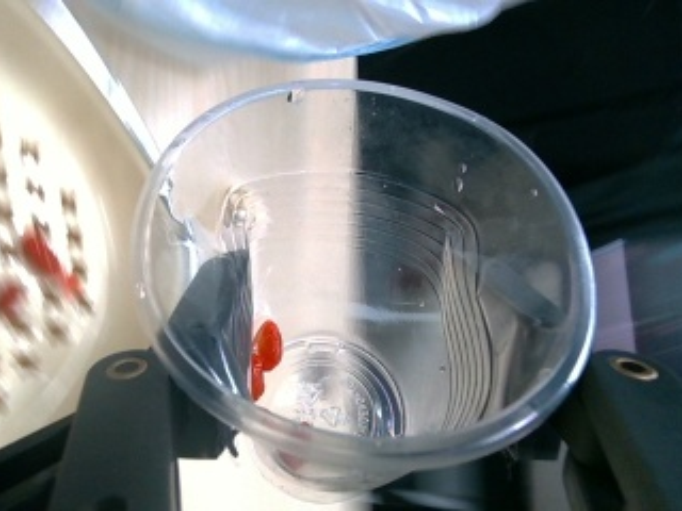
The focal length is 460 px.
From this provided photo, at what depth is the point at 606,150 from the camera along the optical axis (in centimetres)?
156.6

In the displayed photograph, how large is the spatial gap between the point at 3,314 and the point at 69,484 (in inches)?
4.05

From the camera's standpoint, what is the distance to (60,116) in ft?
0.45

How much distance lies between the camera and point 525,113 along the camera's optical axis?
153.2cm

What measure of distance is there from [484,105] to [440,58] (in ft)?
0.77

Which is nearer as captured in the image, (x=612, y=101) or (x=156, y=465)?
(x=156, y=465)

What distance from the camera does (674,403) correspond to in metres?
0.07

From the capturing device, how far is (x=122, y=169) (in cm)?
14.7

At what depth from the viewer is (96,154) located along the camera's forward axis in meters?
0.14

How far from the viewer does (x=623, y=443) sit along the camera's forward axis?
0.06 m

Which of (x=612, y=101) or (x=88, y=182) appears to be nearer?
(x=88, y=182)

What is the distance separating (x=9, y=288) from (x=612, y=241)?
185.8 cm

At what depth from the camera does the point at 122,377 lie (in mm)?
68

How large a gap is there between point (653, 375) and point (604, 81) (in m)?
1.68

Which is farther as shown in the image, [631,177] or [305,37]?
[631,177]

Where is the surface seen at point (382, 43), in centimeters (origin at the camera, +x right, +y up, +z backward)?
(2.4, 12.3, -27.0)

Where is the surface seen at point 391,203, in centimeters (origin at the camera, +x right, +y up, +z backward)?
(1.5, 1.6, -14.8)

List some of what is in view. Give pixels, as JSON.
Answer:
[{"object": "clear plastic cup", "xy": [363, 288]}]
